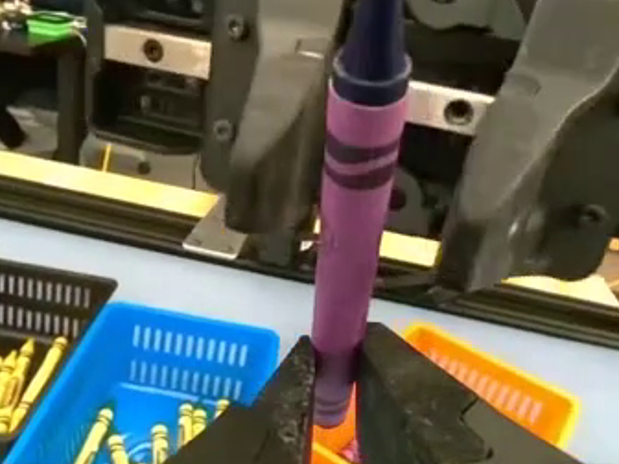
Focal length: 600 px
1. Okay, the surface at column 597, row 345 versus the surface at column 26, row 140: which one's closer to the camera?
the surface at column 597, row 345
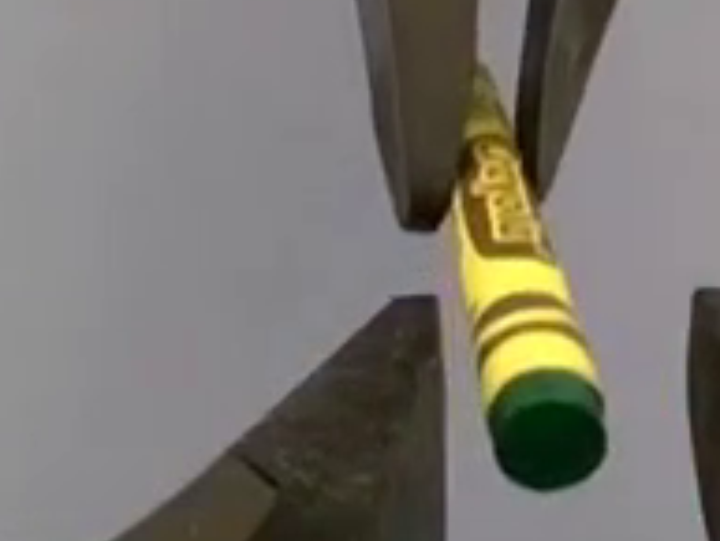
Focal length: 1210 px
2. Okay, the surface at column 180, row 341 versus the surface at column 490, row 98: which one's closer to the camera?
the surface at column 490, row 98
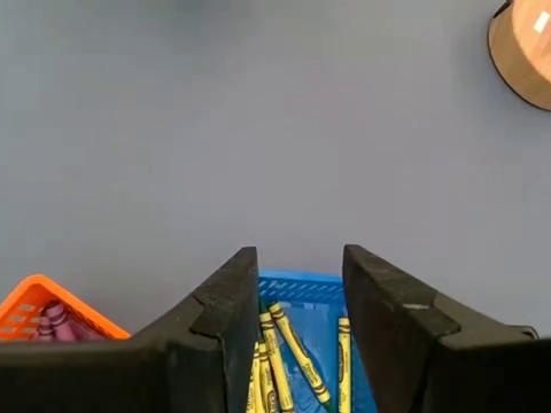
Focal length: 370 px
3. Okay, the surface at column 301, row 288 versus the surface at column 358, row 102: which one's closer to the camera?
the surface at column 301, row 288
